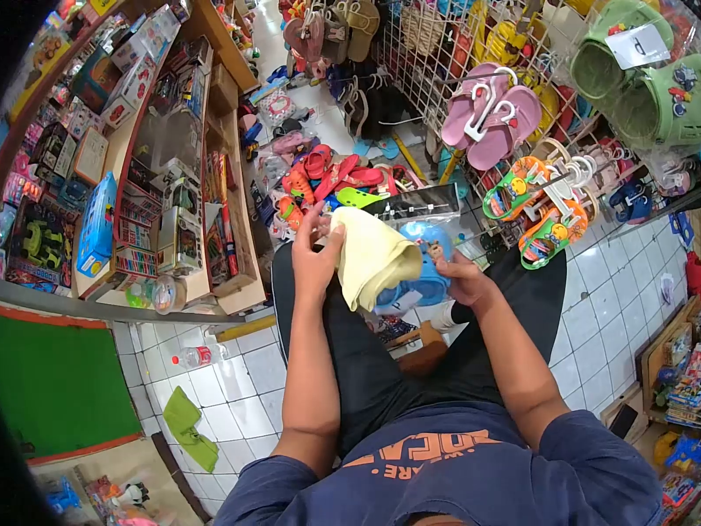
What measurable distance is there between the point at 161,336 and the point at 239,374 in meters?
0.565

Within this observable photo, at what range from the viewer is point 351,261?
40.6 centimetres

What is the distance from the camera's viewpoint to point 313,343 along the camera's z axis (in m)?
0.405

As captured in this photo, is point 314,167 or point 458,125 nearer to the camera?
point 458,125

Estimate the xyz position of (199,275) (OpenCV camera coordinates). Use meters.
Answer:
(-0.392, 0.033, 0.615)

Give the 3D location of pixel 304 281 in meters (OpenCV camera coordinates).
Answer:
(-0.071, 0.028, 0.408)

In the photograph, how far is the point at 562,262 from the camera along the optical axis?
446 mm

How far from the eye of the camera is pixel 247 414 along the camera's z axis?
106.2 cm

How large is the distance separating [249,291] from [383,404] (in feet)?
2.168

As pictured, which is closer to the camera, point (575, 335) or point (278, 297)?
point (278, 297)

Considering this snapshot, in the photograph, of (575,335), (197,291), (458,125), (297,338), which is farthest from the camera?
(575,335)

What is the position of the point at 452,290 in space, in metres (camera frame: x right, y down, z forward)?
(0.164, 0.046, 0.414)

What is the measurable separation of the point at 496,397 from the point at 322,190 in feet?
2.876

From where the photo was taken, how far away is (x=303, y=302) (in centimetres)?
40.8

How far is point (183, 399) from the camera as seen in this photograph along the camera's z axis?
1.029m

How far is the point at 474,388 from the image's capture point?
40.0 centimetres

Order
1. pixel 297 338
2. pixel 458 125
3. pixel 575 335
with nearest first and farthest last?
pixel 297 338
pixel 458 125
pixel 575 335

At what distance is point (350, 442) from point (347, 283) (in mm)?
282

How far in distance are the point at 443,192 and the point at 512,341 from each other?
0.254 metres

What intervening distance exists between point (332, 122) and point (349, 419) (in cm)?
128.2

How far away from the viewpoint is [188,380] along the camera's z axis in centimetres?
113.0

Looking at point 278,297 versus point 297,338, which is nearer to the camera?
point 297,338

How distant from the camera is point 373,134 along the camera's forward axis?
38.00 inches
